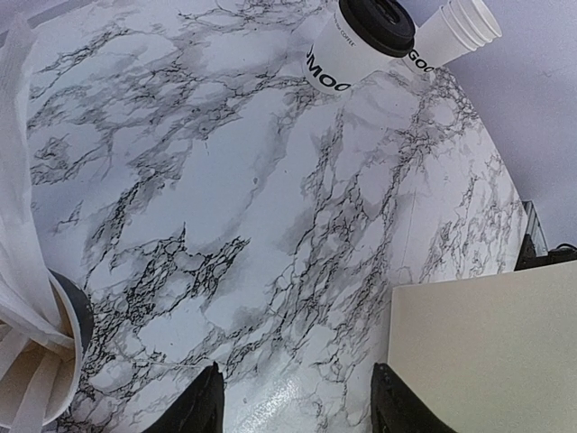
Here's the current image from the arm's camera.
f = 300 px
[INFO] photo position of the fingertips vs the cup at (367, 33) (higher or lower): lower
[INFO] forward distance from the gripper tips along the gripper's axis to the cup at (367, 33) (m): 0.220
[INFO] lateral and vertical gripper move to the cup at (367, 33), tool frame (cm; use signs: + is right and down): (+6.4, -14.4)
